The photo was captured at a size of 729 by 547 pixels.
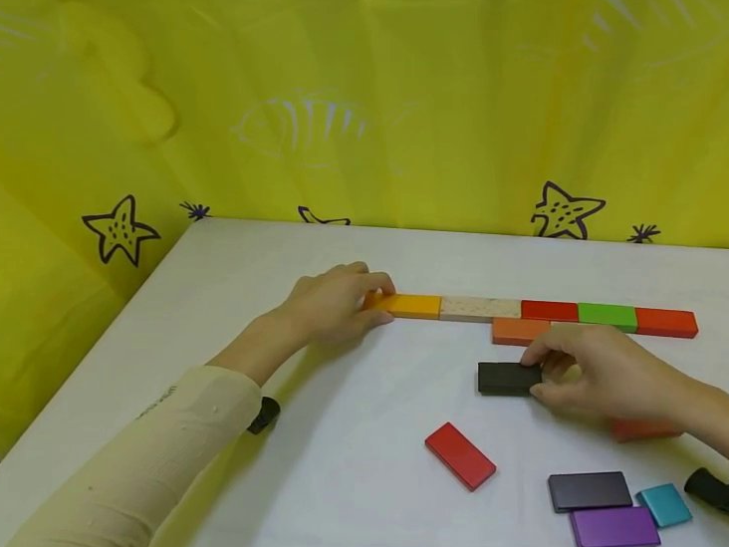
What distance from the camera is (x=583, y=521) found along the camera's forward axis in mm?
341

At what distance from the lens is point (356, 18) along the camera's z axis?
44.3cm

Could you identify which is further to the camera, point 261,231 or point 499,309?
point 261,231

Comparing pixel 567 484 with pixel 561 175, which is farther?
pixel 561 175

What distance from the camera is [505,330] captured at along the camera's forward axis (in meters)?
0.486

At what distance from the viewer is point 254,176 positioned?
24.88 inches

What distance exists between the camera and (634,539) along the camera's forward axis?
323mm

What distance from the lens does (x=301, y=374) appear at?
49.0cm

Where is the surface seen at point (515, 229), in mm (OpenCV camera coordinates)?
(197, -64, 599)

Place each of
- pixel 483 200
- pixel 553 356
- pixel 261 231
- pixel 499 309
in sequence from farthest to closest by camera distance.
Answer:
1. pixel 261 231
2. pixel 483 200
3. pixel 499 309
4. pixel 553 356

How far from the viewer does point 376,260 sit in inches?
23.50

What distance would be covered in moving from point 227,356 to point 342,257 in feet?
0.791

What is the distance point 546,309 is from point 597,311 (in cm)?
5.3

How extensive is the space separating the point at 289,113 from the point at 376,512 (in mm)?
445

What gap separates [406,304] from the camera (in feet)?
1.731

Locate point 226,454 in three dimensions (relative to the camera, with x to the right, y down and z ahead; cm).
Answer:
(-12.6, 18.5, 44.5)

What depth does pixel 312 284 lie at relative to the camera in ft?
1.587

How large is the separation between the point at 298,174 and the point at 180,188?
0.177 meters

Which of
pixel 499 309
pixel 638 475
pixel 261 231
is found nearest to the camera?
pixel 638 475

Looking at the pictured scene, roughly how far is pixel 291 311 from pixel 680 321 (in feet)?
1.285

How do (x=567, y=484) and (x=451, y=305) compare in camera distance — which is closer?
(x=567, y=484)

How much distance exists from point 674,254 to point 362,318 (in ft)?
1.305

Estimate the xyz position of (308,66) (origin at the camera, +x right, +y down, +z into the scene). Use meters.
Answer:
(-0.054, -0.228, 0.491)
